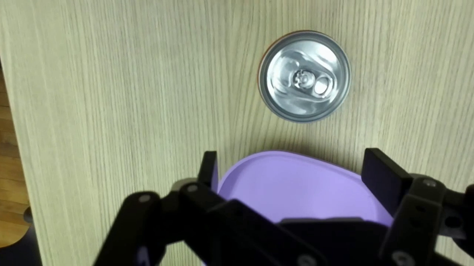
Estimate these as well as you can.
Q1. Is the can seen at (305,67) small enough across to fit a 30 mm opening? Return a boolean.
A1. false

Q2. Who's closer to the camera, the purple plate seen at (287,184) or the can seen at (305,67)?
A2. can

